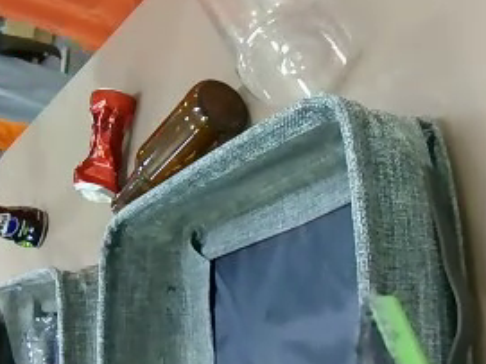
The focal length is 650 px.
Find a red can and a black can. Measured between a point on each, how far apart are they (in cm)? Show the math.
Red can: at (108, 142), depth ≈ 72.4 cm
Black can: at (8, 226), depth ≈ 95.8 cm
Offset in the image plane ≈ 21.4 cm
Depth offset = 95.8 − 72.4 = 23.4 cm
Distance = √(offset in the image plane² + depth offset²) = √(21.4² + 23.4²) = 31.7 cm
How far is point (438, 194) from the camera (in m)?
0.322
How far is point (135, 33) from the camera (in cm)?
80.6
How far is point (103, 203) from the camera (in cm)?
78.7
